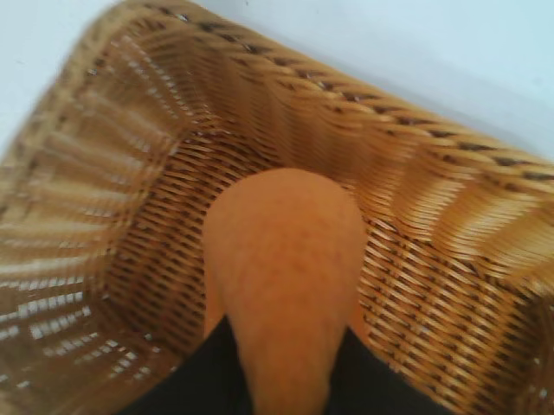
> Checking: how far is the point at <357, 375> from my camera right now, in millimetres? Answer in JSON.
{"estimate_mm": 75}
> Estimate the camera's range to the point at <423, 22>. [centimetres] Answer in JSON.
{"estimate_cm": 27.6}
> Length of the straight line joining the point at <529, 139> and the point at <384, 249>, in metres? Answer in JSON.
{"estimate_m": 0.104}
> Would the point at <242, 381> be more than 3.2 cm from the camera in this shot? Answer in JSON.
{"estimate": true}
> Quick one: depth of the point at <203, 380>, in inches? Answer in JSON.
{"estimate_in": 2.9}
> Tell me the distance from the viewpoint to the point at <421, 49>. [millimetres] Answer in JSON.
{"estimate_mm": 272}
